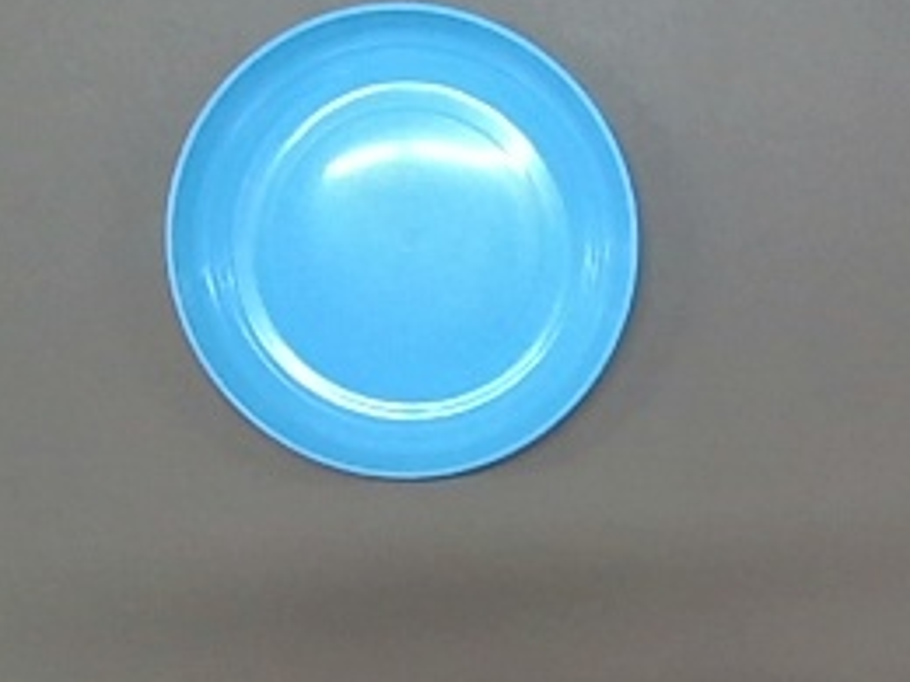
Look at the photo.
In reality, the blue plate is 19.8 centimetres wide.
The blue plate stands 2.0 centimetres high.
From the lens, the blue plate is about 58.9 centimetres away.
